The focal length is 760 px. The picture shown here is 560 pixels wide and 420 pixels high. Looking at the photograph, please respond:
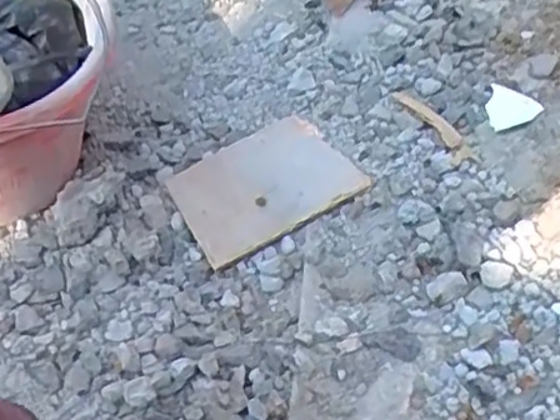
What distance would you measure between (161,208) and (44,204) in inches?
4.06

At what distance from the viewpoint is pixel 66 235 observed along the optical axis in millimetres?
640

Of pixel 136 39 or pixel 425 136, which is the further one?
pixel 136 39

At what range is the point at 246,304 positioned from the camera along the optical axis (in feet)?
2.095

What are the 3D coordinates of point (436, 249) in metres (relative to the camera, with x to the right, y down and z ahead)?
(0.129, 0.033, 0.631)

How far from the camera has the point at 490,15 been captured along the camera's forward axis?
0.769 m

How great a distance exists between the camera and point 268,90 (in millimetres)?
745

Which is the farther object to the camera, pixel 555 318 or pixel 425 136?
pixel 425 136

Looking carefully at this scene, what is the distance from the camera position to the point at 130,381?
585 mm

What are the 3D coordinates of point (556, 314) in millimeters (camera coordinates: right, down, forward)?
(208, 78, 575)

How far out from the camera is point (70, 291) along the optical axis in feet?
2.048

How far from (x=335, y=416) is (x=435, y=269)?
0.479 ft

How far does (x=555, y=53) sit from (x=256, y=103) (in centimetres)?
28.3

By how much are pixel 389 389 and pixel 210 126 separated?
30.9cm

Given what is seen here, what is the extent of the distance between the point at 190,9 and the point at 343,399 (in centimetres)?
46.3

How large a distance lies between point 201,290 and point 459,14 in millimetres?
388

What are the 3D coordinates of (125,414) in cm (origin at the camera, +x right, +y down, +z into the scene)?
(-11.7, 15.5, 57.3)

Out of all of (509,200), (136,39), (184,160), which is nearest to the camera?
(509,200)

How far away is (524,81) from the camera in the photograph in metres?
0.710

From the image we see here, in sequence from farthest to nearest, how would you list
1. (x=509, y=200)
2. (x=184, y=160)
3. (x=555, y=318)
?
(x=184, y=160)
(x=509, y=200)
(x=555, y=318)

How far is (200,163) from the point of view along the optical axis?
0.705 metres

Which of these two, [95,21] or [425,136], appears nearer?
[95,21]

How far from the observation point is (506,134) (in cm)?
67.8
